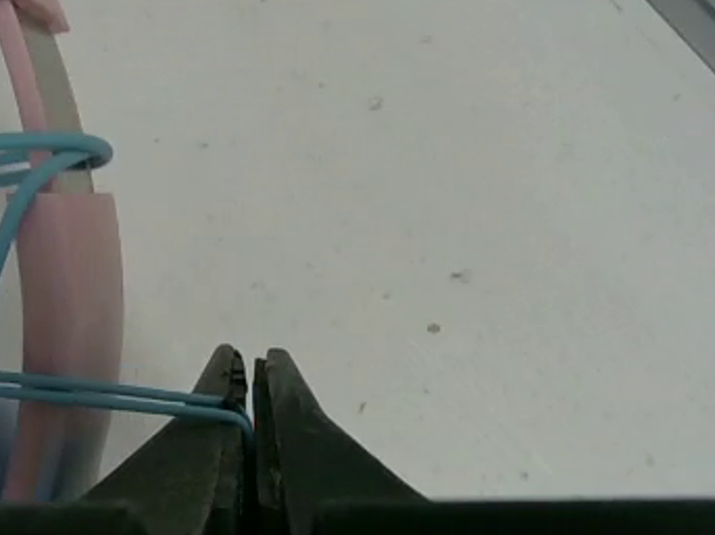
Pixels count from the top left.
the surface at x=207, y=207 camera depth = 349 mm
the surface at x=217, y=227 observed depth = 348 mm
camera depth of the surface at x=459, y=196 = 379 mm
